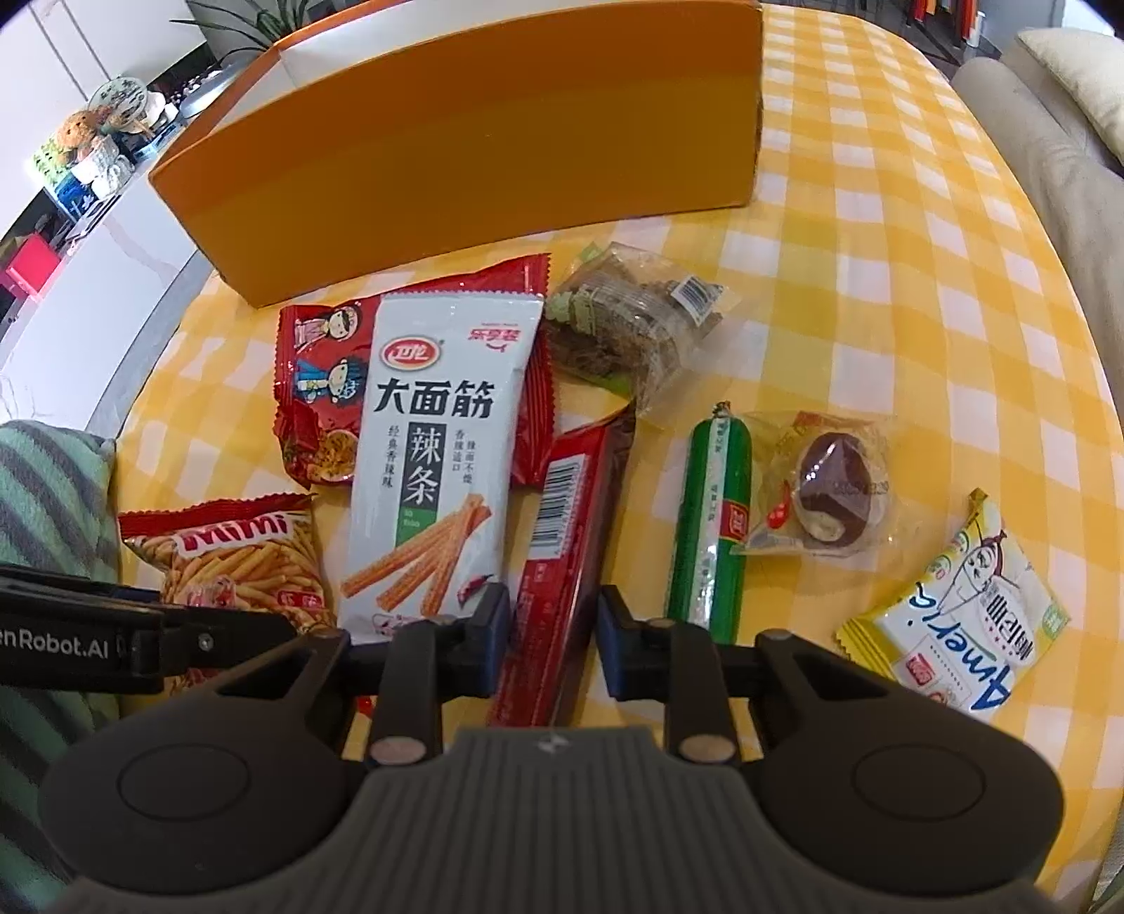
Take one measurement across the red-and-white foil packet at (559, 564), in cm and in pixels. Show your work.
Physical size ≈ 2.2 cm
Opposite edges: (528, 557), (600, 574)
Size in pixels = √((600 - 528)² + (574 - 557)²) = 74 px
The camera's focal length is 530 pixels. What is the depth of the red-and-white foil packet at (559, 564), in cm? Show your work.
Depth = focal length · physical size / size in pixels = 530 · 2.2 / 74 = 15.8 cm
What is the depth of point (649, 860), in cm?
3.9
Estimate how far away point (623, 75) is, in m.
0.169
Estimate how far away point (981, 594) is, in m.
0.128
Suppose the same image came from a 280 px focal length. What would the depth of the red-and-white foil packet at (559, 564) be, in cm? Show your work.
Depth = focal length · physical size / size in pixels = 280 · 2.2 / 74 = 8.3 cm
